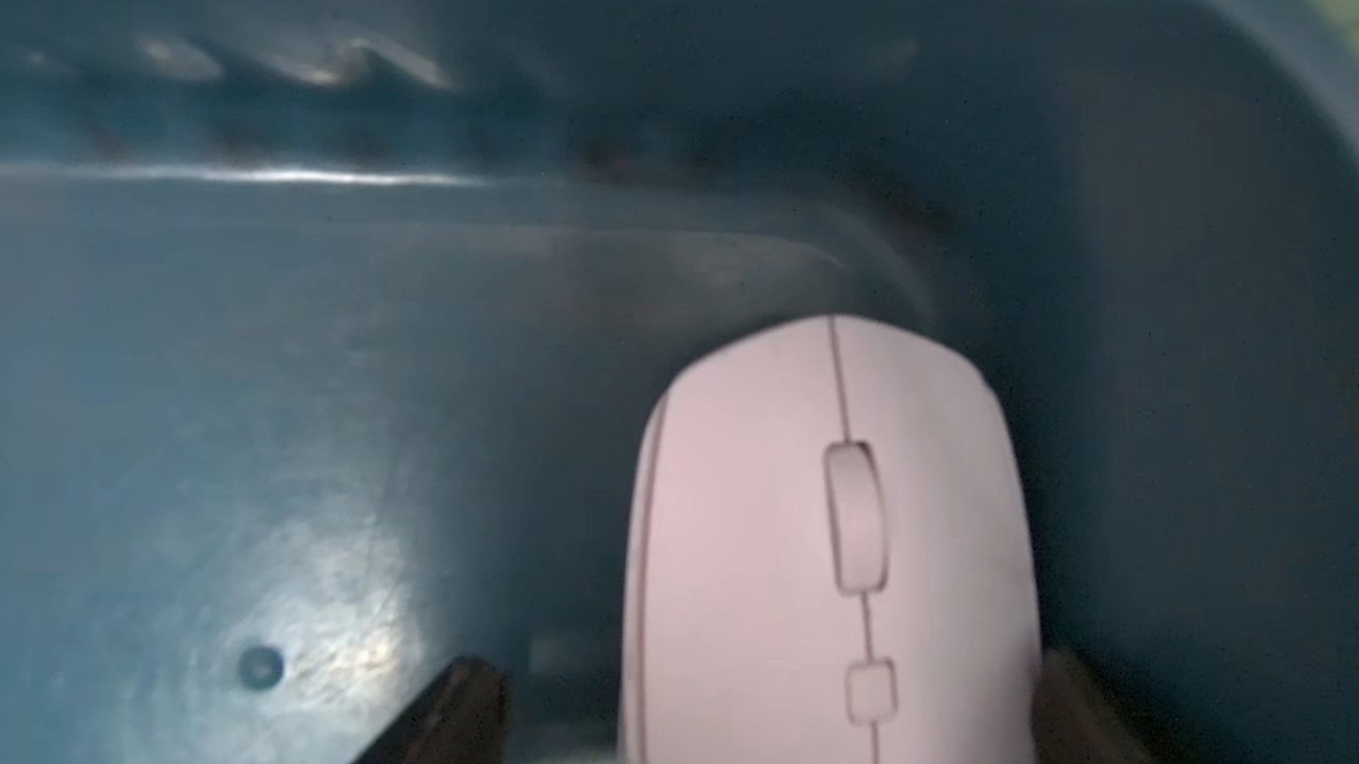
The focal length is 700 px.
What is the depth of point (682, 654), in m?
0.086
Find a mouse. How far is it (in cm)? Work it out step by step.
Pixel: (833, 598)
Edge pixels: (624, 618), (1037, 618)
Apparent span = 1037 - 624 = 413 px
True span ~ 5.5 cm
Depth = focal length * true span / apparent span = 700 * 5.5 / 413 = 9.3 cm
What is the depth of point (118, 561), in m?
0.096
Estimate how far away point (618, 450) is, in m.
0.109
